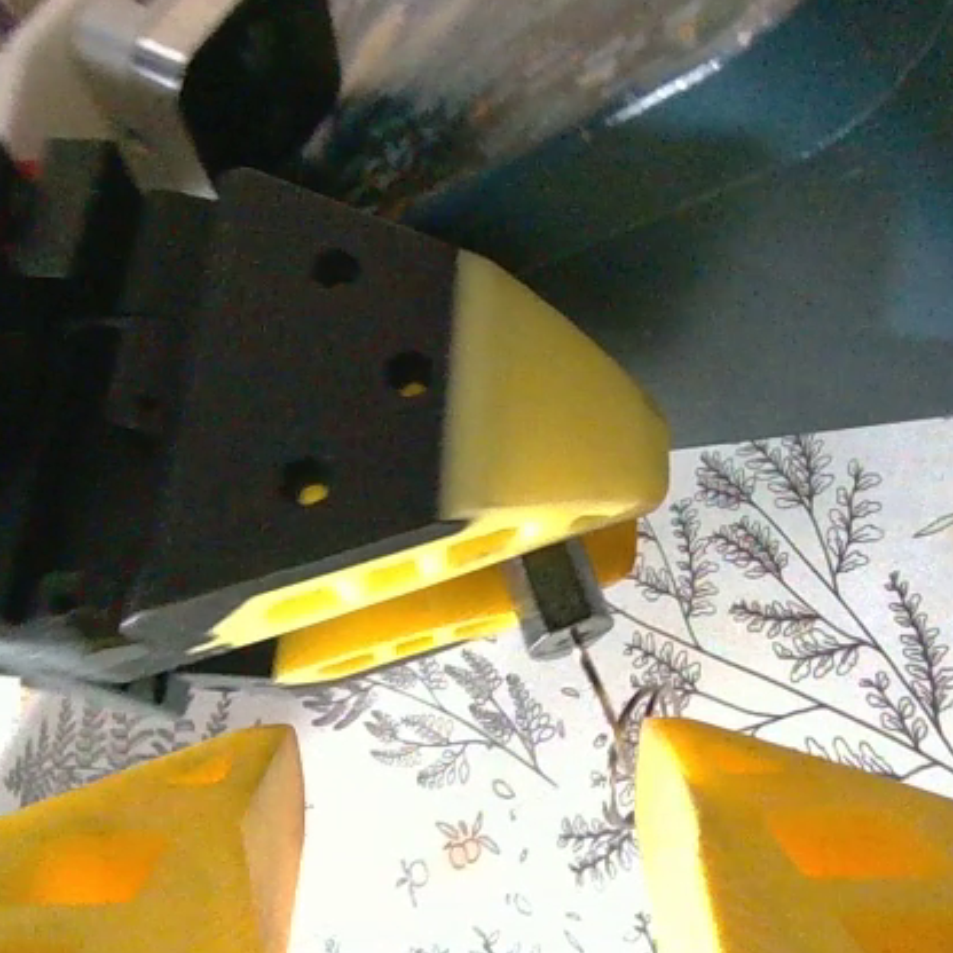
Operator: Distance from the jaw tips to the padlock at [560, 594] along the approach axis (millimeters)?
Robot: 29
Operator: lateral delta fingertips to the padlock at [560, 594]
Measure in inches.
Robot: right: 0.5
